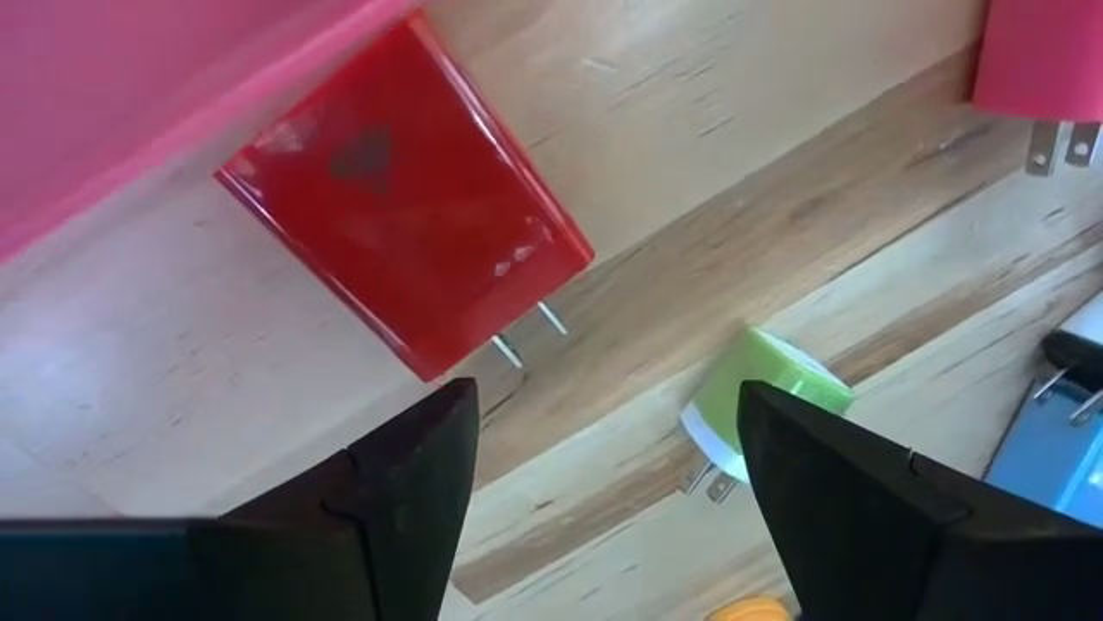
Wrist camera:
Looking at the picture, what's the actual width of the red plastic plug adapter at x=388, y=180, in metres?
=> 0.054
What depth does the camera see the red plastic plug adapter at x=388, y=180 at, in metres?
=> 0.098
